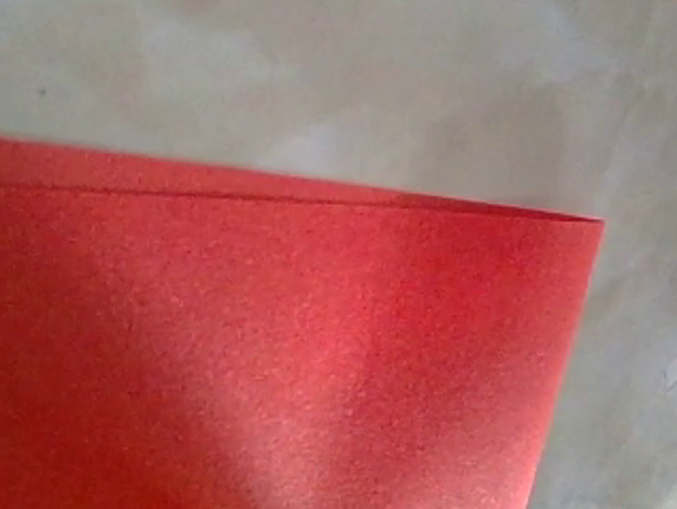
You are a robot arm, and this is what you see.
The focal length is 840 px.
**Quick one: depth of pixel column 35, row 446? Reply in plain English.**
It's about 0.07 m away.

**Checking: how far is pixel column 43, row 105 from pixel column 646, row 71? Reply in plain English.**
Around 0.10 m, point to point.

**Tell me the distance from the camera to pixel column 646, row 71. Reply in plain English.**
0.13 m.

**How far away does pixel column 199, row 397 sit from the point where this was shot? Reply in plain English.**
That's 0.08 m.

**Next, the distance between pixel column 199, row 397 and pixel column 73, row 275. Reply in plain English.**
I get 0.02 m.

